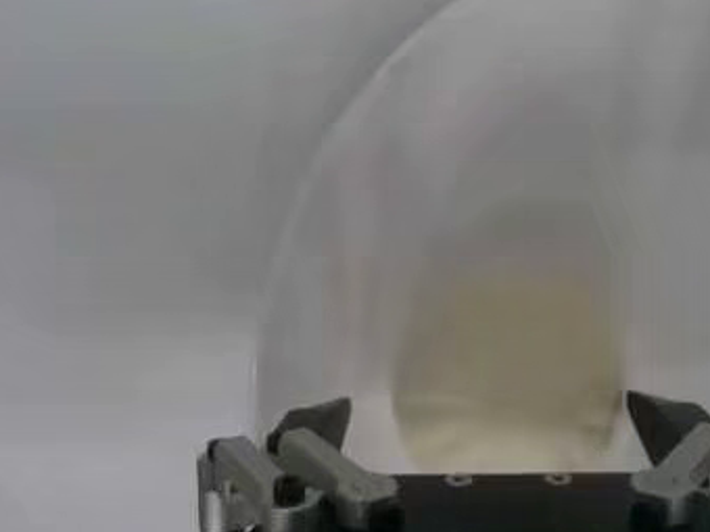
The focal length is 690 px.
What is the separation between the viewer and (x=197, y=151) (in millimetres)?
250

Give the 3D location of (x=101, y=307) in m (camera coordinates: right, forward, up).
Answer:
(-0.089, 0.261, -0.015)

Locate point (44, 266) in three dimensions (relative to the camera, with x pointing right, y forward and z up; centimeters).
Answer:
(-10.8, 26.2, 0.0)

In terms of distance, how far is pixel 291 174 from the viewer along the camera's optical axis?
247mm

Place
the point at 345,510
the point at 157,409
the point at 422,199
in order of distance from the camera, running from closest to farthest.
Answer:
the point at 345,510, the point at 422,199, the point at 157,409

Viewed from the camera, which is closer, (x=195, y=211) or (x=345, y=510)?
(x=345, y=510)

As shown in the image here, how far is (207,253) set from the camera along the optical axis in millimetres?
254

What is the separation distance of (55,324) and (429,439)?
5.49 inches

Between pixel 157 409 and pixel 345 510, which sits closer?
pixel 345 510

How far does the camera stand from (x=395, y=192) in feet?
0.757

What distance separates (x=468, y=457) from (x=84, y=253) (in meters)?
0.155

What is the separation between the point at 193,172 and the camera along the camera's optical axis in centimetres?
25.1

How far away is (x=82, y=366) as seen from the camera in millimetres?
264

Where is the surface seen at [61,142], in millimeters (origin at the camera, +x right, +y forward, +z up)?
(-100, 256, 43)

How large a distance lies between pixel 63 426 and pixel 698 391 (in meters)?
0.231

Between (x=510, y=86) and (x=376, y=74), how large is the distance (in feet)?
0.144

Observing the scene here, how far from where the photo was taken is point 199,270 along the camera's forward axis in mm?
255

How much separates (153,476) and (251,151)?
12.4cm

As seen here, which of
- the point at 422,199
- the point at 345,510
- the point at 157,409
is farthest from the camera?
the point at 157,409

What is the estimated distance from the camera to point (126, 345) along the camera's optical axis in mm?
261

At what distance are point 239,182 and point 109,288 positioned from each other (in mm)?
60

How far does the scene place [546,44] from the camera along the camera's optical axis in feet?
0.706
